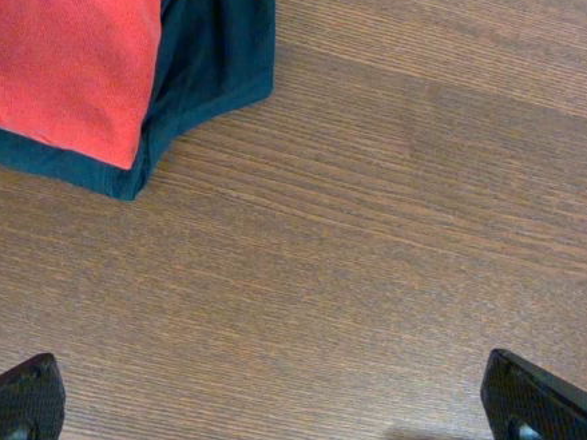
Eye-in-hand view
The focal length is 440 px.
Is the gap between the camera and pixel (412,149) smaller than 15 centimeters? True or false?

false

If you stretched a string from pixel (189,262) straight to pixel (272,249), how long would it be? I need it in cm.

4.9 centimeters

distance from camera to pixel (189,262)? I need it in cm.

25.0 centimeters

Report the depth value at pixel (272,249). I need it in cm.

25.5 centimeters

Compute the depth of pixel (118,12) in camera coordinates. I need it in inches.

6.0 inches

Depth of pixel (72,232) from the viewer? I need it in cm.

24.6 centimeters

